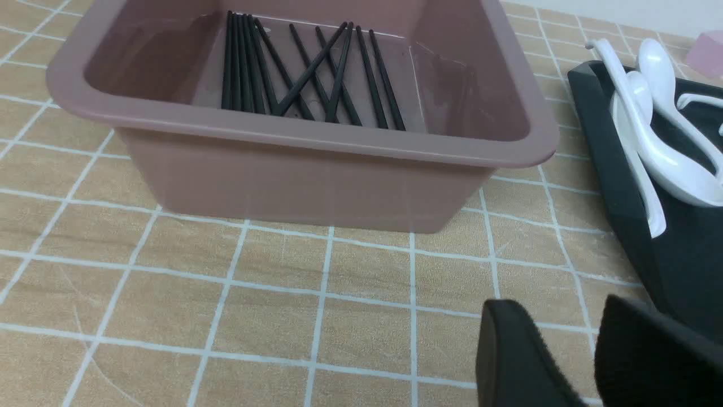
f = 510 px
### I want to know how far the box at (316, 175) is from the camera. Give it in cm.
24.9 cm

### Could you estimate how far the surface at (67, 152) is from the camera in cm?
30.4 cm

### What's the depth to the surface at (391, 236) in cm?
30.5 cm

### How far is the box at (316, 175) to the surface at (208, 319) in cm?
8.6 cm

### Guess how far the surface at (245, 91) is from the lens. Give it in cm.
36.6 cm

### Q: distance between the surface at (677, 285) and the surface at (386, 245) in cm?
18.1 cm

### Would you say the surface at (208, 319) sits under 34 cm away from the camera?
yes

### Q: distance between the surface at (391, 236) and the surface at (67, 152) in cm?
19.8 cm

